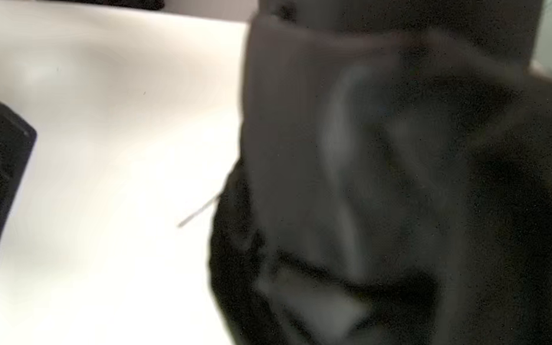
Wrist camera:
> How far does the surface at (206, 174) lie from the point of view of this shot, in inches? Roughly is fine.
11 inches
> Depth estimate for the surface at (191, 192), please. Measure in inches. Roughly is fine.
11 inches
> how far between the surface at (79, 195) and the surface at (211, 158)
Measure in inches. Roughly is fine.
4 inches
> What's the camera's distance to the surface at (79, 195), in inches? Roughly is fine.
12 inches
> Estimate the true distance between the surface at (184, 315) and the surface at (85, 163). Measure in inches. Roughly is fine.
5 inches
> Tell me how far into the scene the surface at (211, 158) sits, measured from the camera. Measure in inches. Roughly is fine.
11 inches
